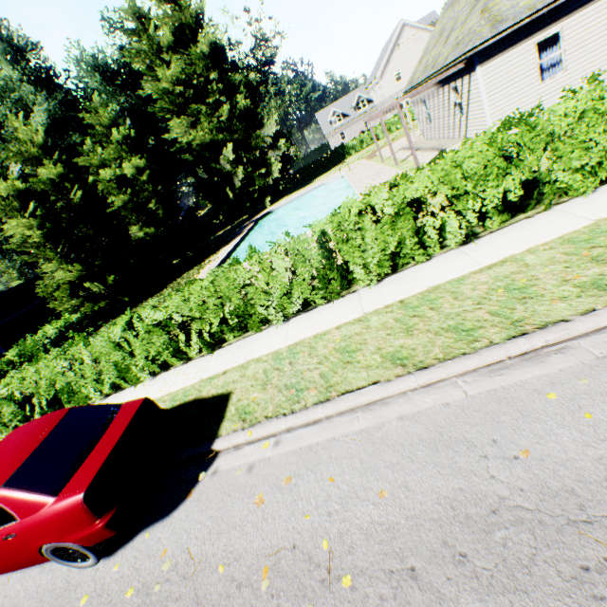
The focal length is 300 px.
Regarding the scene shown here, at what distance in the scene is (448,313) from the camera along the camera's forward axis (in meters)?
4.75

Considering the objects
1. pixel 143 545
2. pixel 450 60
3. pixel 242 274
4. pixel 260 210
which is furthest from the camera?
pixel 260 210

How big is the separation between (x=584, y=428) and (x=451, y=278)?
3.21m

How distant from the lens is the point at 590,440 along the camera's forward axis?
2633 millimetres

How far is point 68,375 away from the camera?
8.34m

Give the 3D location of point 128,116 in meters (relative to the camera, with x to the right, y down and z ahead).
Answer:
(-29.46, -31.53, 51.09)

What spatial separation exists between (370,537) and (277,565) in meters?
0.99

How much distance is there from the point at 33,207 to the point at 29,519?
69.2 ft

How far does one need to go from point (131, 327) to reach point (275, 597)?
761 cm

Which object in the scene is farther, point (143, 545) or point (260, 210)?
point (260, 210)

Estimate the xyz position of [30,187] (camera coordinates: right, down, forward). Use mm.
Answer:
(-16158, -6885, 17984)

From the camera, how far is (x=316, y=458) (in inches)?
150

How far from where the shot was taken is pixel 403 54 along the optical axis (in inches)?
1772

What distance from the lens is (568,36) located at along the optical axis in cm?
1170

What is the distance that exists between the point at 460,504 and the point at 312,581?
1502mm

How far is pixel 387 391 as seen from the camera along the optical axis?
4055 mm

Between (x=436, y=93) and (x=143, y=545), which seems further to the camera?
(x=436, y=93)

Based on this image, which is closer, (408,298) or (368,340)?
(368,340)

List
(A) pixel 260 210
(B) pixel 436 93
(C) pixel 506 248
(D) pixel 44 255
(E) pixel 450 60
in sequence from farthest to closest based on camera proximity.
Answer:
(A) pixel 260 210
(D) pixel 44 255
(B) pixel 436 93
(E) pixel 450 60
(C) pixel 506 248

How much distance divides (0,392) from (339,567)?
11.5 m

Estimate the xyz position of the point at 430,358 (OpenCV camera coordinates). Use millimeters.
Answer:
(1726, 756, 4137)

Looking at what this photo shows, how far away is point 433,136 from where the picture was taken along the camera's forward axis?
19859 millimetres

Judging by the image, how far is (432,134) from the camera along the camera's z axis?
789 inches
